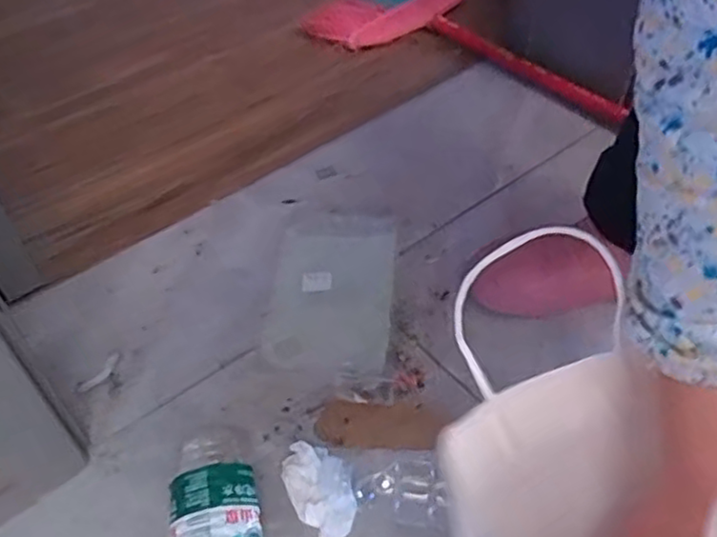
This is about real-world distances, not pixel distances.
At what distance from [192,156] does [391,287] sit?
1.252ft

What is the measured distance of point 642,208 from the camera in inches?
13.25

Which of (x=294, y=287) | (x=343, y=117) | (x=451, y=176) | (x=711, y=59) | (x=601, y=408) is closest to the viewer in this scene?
(x=711, y=59)

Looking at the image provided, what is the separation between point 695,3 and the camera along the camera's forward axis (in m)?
0.262

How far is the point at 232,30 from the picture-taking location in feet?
3.906

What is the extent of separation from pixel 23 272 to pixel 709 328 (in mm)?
729

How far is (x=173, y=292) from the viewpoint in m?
0.785

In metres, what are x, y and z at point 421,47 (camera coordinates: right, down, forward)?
(0.098, -0.344, 1.083)

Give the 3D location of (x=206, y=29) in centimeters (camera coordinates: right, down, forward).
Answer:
(-26.3, -41.1, 118.6)

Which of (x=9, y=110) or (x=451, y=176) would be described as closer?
(x=451, y=176)

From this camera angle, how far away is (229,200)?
2.918 feet

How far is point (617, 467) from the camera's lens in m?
0.425

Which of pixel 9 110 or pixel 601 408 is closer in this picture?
pixel 601 408

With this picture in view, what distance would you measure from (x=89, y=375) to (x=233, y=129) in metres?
0.437

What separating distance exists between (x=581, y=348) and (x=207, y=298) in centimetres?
40.7

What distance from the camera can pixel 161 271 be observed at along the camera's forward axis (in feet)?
2.650

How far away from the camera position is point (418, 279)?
78.0 centimetres

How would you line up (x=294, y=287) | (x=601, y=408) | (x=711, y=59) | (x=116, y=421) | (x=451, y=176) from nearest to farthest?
(x=711, y=59) < (x=601, y=408) < (x=116, y=421) < (x=294, y=287) < (x=451, y=176)

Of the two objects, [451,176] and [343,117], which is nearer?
[451,176]

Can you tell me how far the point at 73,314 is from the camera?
2.509ft

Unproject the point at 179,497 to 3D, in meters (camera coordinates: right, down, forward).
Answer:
(-0.154, 0.198, 0.579)

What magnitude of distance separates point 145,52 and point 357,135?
1.407 ft

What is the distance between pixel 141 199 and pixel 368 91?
0.377 metres
